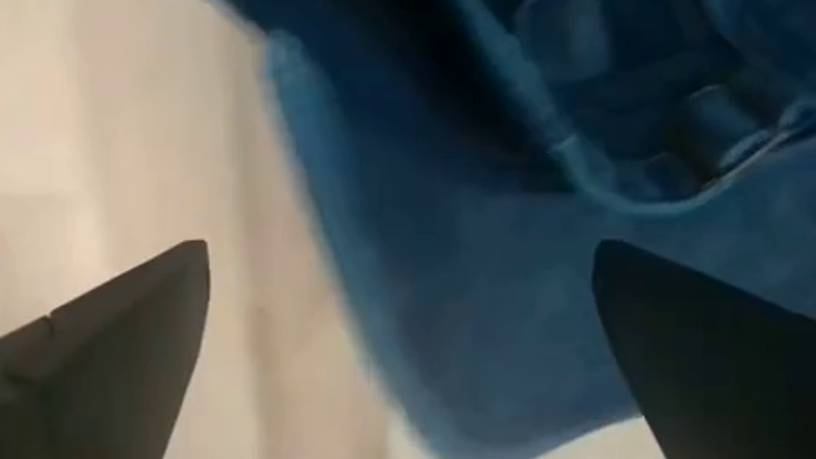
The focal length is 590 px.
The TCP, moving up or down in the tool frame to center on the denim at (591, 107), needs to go 2.0 cm up.
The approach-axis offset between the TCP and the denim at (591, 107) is 4.0 cm.
